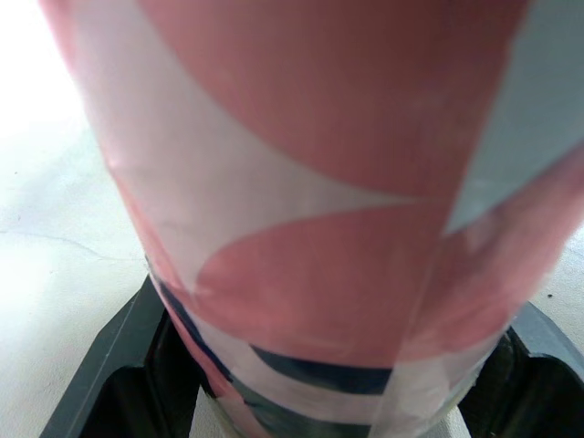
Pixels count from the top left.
How far does the camera sit from the spot at (27,188)? Report lengths in mm.

Roughly 138 millimetres.

Tell me the distance from the viewpoint to the spot at (183,22). Report lengths in mm.

Roughly 40 millimetres.

Which would the camera see as farther away: the spot at (332,127) or the spot at (31,418)?

The spot at (31,418).

What's the as-the-crow-flies distance from the spot at (74,171) to the spot at (407,63)? Report lengths in mm.

Roughly 148 millimetres.

What depth would a depth sensor at the camera report for the spot at (74,171)? Report lengths in mm.

Roughly 146 millimetres.

How far are the spot at (27,188) and the spot at (31,418) from each other? Report lengths in mm.

Roughly 88 millimetres.

